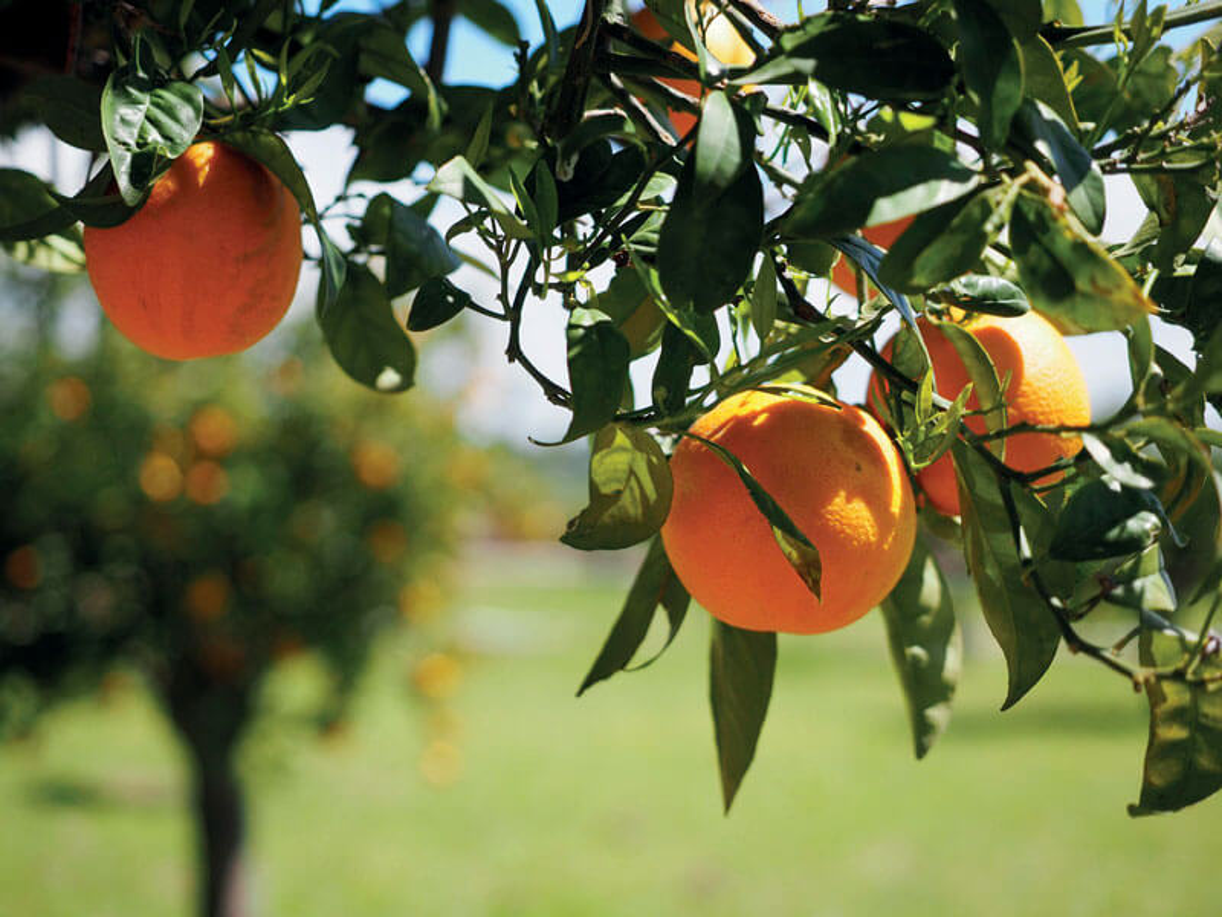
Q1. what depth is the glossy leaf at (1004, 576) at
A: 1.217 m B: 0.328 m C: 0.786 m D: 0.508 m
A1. D

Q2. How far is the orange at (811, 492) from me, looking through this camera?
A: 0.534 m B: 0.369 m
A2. A

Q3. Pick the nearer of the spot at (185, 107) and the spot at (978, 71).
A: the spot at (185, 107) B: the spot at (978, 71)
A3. B

